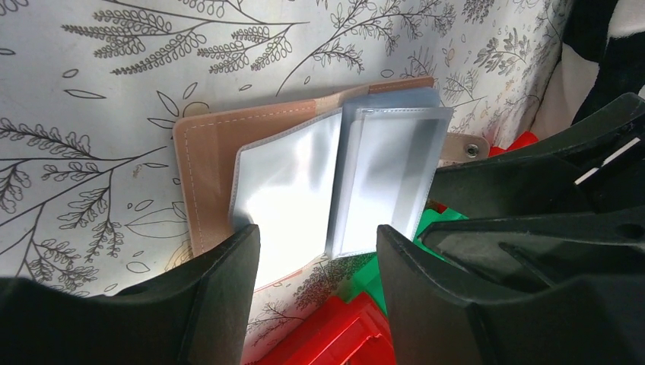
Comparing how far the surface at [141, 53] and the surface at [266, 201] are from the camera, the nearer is the surface at [141, 53].
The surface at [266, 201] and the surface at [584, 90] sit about 35.7 cm from each other.
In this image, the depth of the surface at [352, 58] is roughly 15.4 cm.
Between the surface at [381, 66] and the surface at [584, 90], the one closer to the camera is the surface at [381, 66].
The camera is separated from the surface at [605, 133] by 16.4 cm.
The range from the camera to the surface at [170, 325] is 6.2 cm.
